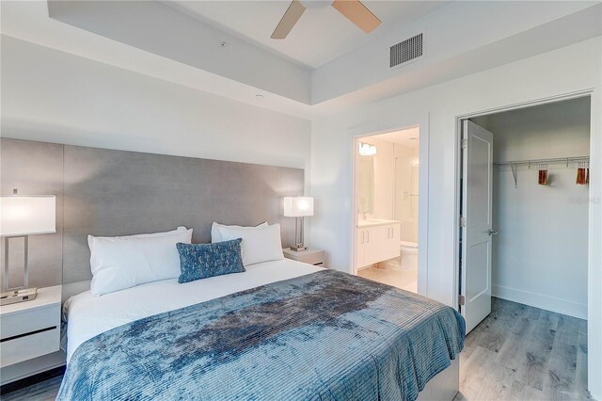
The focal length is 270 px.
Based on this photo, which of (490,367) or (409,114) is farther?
(409,114)

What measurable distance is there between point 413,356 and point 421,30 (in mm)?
2559

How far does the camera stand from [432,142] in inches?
112

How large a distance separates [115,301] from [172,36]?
2.15 meters

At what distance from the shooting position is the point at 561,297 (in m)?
3.18

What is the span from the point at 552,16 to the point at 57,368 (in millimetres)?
4296

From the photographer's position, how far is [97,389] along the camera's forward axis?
3.39 ft

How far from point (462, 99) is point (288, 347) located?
2.66 meters

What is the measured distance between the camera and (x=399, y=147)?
557cm

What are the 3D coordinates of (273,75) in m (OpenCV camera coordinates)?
(-0.31, -1.38, 3.02)

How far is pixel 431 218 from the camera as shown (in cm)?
284

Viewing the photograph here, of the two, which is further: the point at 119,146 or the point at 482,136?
the point at 482,136

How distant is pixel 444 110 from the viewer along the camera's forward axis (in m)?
2.74

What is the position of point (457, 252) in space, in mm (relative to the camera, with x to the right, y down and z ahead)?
(1537, 512, 2672)

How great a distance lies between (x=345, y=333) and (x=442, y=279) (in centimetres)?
178

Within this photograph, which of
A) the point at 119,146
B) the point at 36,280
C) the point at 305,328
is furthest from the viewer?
the point at 119,146

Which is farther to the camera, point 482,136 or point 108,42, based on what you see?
point 482,136

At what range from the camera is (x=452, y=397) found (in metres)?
1.86

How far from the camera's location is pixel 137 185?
252 centimetres

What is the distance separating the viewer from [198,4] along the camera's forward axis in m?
2.25

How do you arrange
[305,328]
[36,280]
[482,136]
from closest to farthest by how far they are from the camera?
1. [305,328]
2. [36,280]
3. [482,136]

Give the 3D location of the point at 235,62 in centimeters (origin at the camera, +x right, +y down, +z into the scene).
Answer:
(-65, -137, 271)

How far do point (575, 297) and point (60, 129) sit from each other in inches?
212
